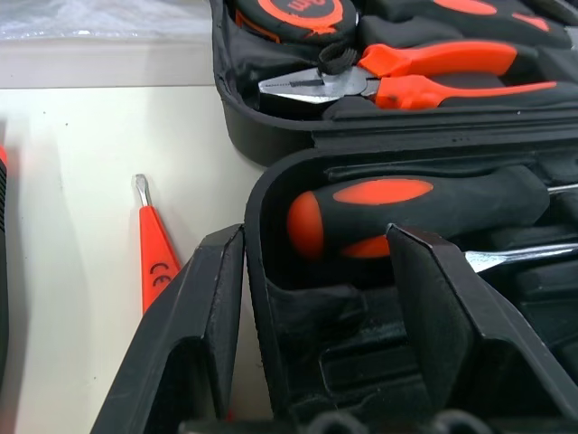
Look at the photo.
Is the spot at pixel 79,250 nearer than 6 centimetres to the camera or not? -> Nope
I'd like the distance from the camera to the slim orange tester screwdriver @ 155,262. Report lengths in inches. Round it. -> Approximately 5 inches.
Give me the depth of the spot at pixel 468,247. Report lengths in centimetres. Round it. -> I'd estimate 12 centimetres.
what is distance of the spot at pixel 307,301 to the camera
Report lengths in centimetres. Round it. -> 10 centimetres, roughly.
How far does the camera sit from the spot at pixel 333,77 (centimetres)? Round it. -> 16 centimetres, roughly.
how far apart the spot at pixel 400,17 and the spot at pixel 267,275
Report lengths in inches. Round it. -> Roughly 7 inches in a straight line.
